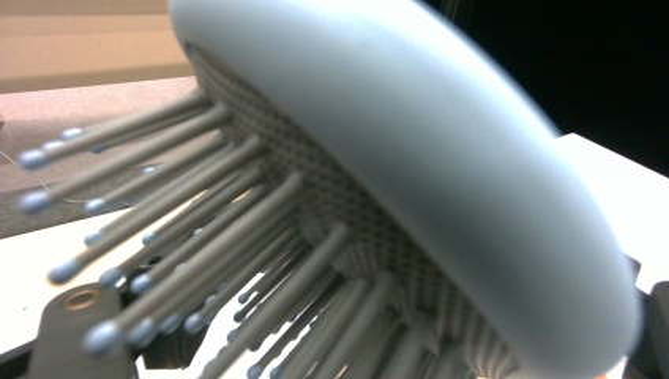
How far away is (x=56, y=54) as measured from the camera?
1113mm

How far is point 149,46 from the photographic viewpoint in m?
1.242

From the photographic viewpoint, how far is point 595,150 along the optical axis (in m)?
0.442

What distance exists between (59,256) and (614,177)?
0.559m

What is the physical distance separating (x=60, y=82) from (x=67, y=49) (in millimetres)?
121

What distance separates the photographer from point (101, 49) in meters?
1.172

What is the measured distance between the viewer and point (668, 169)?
0.625 m

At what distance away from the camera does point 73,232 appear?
11.14 inches

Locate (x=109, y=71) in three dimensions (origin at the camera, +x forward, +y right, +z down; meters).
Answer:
(1.225, -0.807, -0.423)

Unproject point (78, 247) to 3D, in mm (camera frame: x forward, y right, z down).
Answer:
(271, -204, 47)

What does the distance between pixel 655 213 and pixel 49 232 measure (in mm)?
567

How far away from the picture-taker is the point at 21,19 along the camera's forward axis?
1020 mm

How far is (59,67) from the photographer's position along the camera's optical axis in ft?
3.733

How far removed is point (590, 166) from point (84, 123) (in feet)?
6.405

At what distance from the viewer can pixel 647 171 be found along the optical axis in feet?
1.353

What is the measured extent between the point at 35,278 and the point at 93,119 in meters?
1.764

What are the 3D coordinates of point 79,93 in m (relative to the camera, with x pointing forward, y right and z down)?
(1.849, -1.383, -0.519)

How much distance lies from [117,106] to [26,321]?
1.917 meters
